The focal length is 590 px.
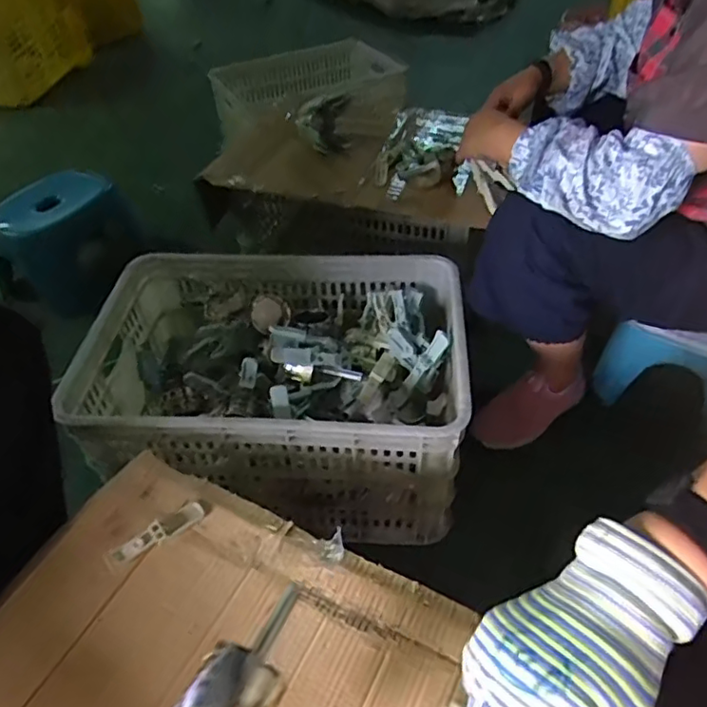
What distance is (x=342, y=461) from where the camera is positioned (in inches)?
30.00

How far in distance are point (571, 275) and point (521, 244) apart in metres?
0.075

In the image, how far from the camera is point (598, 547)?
1.058ft

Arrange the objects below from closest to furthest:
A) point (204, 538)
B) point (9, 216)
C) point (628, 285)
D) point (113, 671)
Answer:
point (113, 671) → point (204, 538) → point (628, 285) → point (9, 216)

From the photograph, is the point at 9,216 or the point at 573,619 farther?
the point at 9,216

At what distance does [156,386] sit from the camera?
3.069 ft

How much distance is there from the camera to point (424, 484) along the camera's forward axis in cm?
79.1

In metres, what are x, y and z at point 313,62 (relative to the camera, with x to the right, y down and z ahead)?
(-0.126, -0.908, 1.834)

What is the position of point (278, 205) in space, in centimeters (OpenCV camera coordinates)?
(-14.8, -29.3, 116.7)

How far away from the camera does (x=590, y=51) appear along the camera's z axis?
970 millimetres

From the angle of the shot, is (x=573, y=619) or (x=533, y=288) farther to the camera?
(x=533, y=288)

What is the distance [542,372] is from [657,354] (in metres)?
0.179

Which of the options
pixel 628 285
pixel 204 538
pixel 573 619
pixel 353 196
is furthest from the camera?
pixel 353 196

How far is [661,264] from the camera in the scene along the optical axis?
741 millimetres

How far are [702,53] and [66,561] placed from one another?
82.1 cm

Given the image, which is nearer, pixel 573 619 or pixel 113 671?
pixel 573 619

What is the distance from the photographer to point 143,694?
50.3cm

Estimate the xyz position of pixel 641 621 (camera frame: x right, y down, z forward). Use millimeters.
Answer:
(144, 134, 293)

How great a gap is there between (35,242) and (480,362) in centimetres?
101.4

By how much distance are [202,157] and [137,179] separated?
0.843ft

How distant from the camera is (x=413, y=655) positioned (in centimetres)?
51.1

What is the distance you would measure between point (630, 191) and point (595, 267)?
0.364 ft

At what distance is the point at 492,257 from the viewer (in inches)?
30.51
